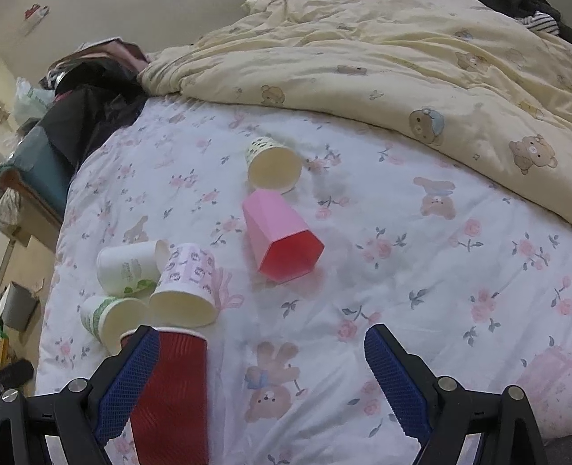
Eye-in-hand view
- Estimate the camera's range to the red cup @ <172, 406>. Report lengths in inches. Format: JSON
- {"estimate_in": 6.7}
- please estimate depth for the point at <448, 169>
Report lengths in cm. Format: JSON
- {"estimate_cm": 30.1}
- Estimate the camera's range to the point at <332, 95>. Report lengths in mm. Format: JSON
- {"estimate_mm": 389}
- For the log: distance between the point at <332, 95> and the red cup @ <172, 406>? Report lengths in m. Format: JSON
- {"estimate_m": 0.443}
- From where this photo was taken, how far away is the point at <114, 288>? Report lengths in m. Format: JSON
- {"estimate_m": 0.276}
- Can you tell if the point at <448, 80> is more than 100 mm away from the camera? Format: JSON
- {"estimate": true}
